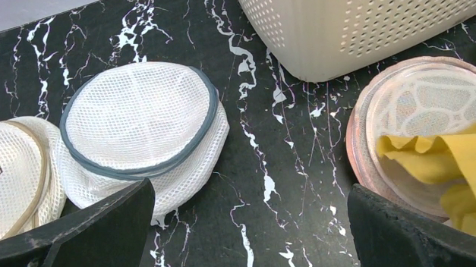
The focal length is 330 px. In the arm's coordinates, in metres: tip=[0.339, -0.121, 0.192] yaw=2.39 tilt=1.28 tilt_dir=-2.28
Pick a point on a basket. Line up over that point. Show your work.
Basket: at (338, 16)
Where the gripper would land: (280, 244)
Error right in the image: about 0.062 m
Error up in the image: about 0.170 m
Image right, in the arm's axes = (cos(yaw), sin(yaw)) = (cos(2.39), sin(2.39)) = (-0.731, 0.683)
Image up, in the arm's axes = (-sin(yaw), cos(yaw)) = (-0.683, -0.731)
Move = error right * image right + error up * image up = 0.062 * (-0.731, 0.683) + 0.170 * (-0.683, -0.731) = (-0.161, -0.082) m
Target = tip + move = (0.339, -0.121) + (-0.161, -0.082) = (0.178, -0.203) m
Distance to move = sqrt((-0.161)^2 + (-0.082)^2) = 0.181 m
Lined up already (within 0.02 m)? 0.181 >= 0.02, so no
